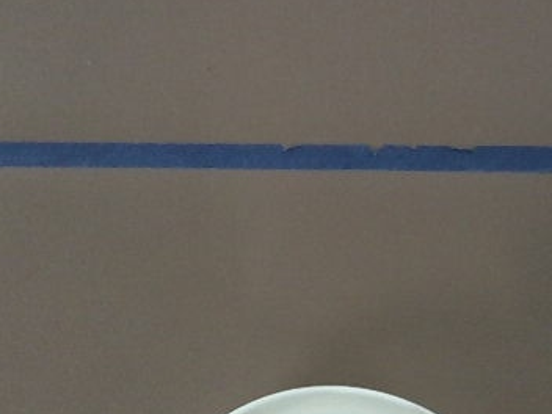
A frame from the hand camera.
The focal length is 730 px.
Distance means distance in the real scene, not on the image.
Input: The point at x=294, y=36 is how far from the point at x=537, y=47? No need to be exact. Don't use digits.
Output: Nine centimetres
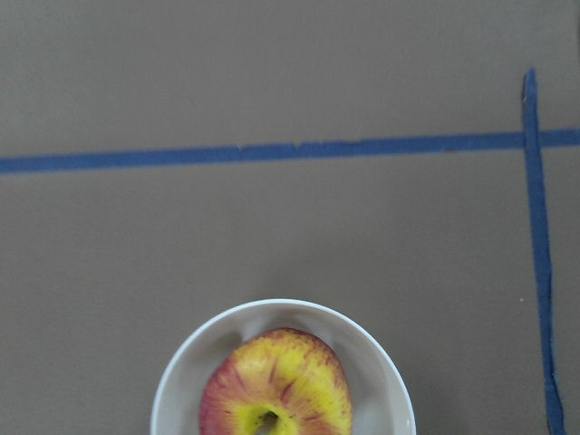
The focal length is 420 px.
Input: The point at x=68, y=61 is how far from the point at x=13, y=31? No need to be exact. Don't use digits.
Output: Four centimetres
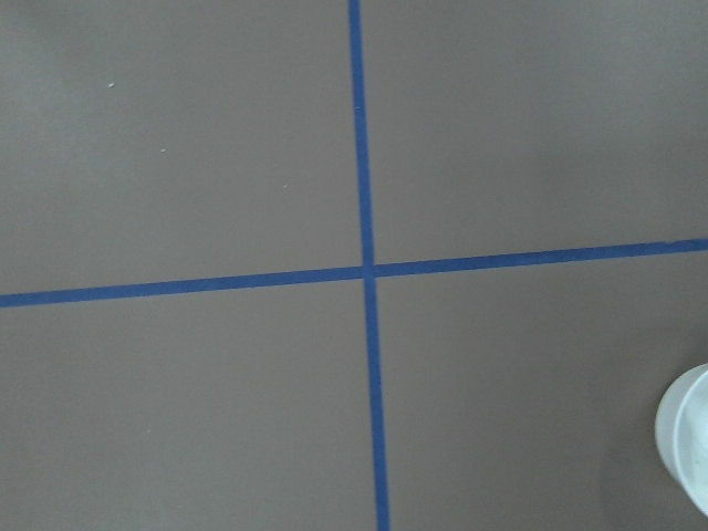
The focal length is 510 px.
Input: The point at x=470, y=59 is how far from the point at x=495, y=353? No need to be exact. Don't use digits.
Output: Twenty-four centimetres
